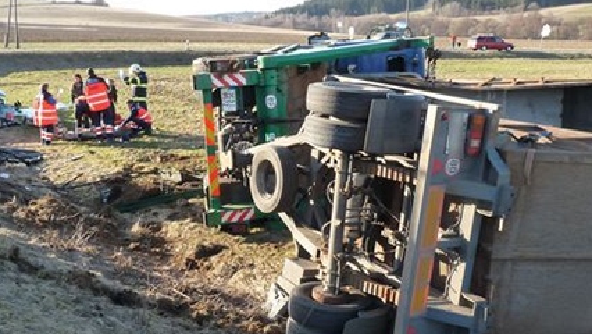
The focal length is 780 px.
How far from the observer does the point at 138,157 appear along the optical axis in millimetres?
12583

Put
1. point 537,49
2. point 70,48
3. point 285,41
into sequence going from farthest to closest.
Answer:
point 285,41 > point 537,49 > point 70,48

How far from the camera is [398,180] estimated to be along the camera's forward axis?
485 centimetres

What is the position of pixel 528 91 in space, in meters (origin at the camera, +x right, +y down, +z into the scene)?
(2.24, -0.73, 7.54)

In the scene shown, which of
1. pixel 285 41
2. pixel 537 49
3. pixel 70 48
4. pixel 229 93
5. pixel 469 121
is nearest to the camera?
pixel 469 121

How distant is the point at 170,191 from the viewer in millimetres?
9768

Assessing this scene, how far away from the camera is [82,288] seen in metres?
5.44

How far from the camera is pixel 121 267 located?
6606 millimetres

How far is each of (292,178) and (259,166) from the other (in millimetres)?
394

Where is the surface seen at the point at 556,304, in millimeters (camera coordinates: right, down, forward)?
(1663, 875, 4970)

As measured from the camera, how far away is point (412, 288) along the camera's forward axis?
4.64m

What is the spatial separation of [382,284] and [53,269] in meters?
2.50

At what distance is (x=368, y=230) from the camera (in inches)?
209

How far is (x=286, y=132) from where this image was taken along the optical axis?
315 inches

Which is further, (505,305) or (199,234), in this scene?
(199,234)

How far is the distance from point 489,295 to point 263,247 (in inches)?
130

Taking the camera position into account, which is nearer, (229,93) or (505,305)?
(505,305)

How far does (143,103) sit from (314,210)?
9909 mm

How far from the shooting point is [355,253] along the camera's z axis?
5155 millimetres

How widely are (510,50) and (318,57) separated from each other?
151 feet

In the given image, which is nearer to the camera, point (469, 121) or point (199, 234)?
point (469, 121)

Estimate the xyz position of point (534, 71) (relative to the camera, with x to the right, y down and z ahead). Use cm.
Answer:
(1020, -407, 3362)

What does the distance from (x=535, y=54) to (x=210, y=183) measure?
141 ft
